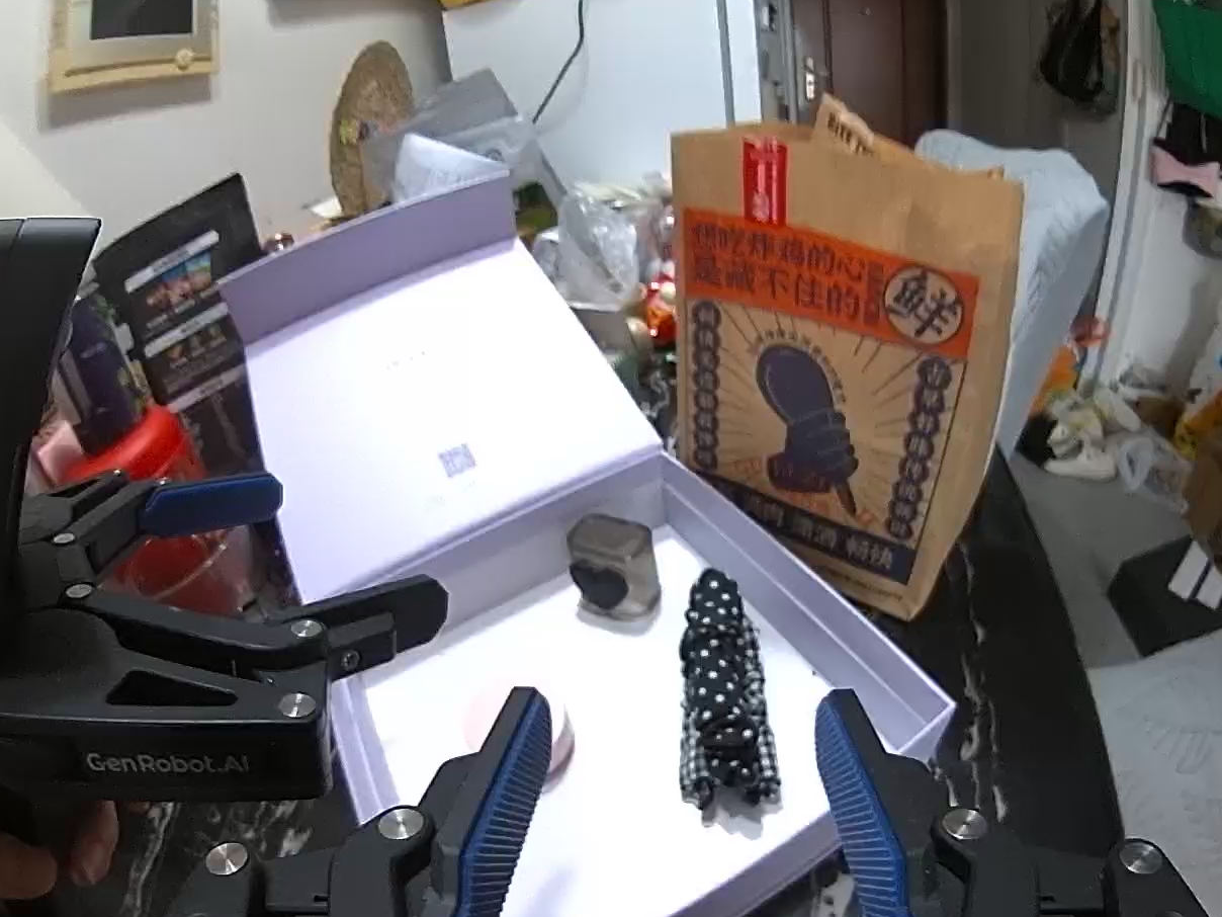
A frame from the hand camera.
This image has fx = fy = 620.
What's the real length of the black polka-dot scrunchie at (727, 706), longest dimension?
10.8 centimeters
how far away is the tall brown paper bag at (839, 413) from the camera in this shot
28.0 centimeters
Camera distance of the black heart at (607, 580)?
32.4 centimeters
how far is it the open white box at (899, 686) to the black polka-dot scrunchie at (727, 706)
7.4 centimeters
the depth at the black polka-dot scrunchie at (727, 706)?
24.3 centimeters
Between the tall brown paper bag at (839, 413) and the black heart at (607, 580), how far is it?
14.5 centimeters
